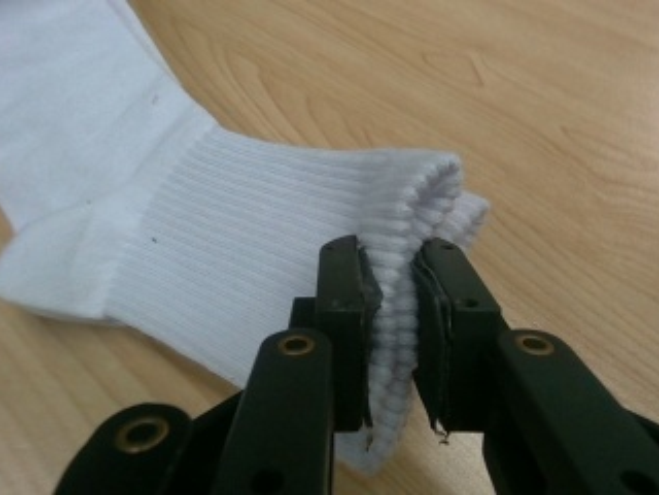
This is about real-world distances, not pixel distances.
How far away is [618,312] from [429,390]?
0.309 feet

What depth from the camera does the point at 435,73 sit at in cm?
19.4

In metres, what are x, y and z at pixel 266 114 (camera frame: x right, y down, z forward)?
(-0.027, -0.057, 0.193)

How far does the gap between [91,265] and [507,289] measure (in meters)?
0.135

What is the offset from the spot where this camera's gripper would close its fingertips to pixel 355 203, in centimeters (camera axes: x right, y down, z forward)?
(-0.6, -1.8, 1.0)

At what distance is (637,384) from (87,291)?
0.168 m

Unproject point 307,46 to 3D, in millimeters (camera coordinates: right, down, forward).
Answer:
(-10, -94, 210)

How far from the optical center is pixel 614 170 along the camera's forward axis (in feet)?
0.535

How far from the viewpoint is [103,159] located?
0.572ft

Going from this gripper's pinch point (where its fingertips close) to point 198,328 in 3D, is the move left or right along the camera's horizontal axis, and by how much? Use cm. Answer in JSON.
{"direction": "left", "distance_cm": 4.9}

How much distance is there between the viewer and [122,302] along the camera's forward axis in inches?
5.40

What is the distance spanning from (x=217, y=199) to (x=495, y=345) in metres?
0.105

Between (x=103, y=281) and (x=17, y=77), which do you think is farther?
(x=17, y=77)

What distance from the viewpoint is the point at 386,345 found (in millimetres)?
91

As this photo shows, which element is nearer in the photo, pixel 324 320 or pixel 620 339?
pixel 324 320

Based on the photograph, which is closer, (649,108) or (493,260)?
(493,260)

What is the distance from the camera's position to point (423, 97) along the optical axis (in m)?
0.189

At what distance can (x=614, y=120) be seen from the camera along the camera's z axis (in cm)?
17.3

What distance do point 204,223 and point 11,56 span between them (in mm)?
135

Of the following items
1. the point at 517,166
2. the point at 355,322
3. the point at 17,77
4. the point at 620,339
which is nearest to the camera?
the point at 355,322

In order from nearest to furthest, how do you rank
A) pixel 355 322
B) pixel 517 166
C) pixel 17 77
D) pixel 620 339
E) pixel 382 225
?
pixel 355 322 < pixel 382 225 < pixel 620 339 < pixel 517 166 < pixel 17 77

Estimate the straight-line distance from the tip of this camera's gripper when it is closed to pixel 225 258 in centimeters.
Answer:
4.9

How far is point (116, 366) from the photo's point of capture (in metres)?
0.150

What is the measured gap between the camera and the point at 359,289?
0.081 meters

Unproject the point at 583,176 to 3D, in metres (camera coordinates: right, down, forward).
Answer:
(0.095, -0.027, 0.163)

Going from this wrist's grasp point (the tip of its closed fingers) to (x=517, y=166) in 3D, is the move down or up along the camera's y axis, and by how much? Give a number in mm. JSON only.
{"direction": "up", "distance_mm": 38}

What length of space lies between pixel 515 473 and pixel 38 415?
146 mm
